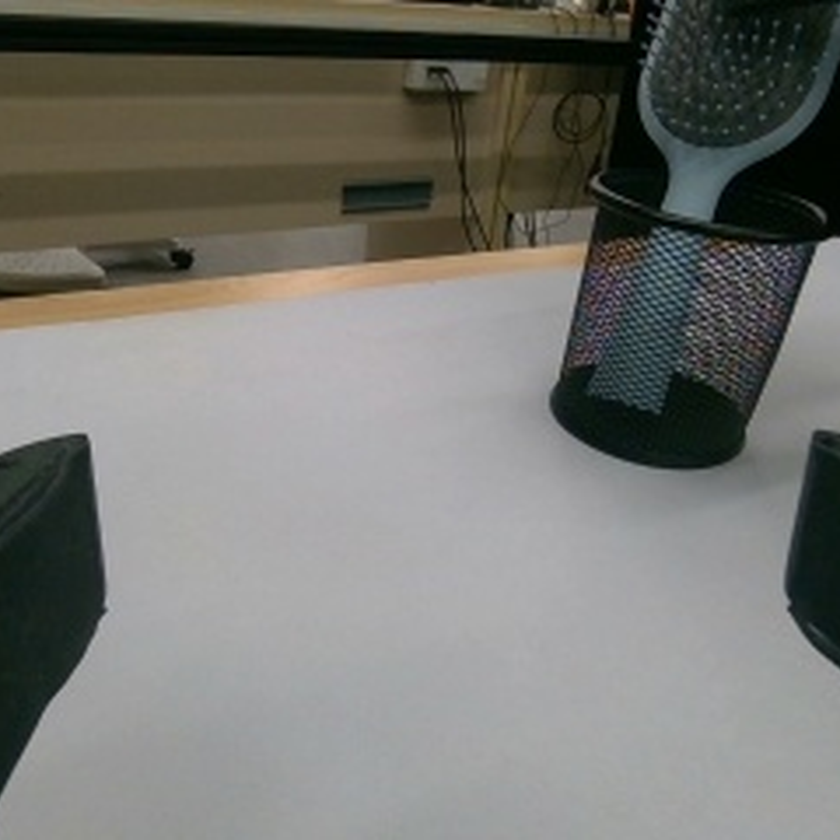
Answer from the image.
Query: Suppose you stand behind the camera facing the same way. Which shoulder, left or right, is the cup closer to?
Options: right | left
Result: right
Query: Someone sees this photo reflected in a mirror. Which half, right or left, should they look at to find the cup?
Options: right | left
Result: left
